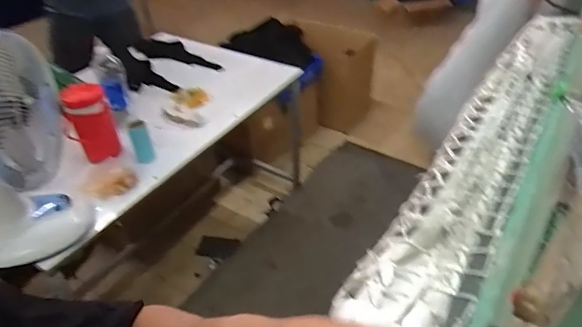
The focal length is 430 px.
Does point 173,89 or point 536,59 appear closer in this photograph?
point 536,59

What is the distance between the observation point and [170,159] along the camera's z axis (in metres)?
1.473

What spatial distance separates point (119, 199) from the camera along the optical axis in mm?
1333

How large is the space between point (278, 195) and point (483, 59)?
139.7 cm

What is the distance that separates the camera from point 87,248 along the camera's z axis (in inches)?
79.66

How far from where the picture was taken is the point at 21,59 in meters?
0.988

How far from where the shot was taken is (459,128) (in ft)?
3.391

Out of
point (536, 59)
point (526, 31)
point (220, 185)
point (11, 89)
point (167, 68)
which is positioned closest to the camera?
point (11, 89)

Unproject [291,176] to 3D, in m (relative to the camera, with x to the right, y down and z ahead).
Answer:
(0.005, 0.079, 2.559)

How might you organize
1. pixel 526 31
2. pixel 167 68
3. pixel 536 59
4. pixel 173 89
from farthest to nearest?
pixel 167 68, pixel 173 89, pixel 526 31, pixel 536 59

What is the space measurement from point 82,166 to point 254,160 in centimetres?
119.5

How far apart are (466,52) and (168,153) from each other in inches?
69.64

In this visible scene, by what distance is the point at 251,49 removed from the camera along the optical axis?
8.723 ft

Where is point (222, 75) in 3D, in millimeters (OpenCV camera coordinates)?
(-330, -426, 2088)

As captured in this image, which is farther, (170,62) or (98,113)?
(170,62)

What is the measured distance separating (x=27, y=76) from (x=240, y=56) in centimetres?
119.5

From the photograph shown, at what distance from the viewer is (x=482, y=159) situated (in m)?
0.948

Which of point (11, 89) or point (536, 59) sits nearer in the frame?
point (11, 89)

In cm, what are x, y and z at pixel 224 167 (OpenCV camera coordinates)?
(-39.9, 2.2, 257.1)

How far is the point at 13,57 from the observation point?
993 millimetres

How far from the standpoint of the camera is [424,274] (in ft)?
2.411

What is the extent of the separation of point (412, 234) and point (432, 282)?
4.14 inches

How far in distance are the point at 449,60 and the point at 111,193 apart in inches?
78.97
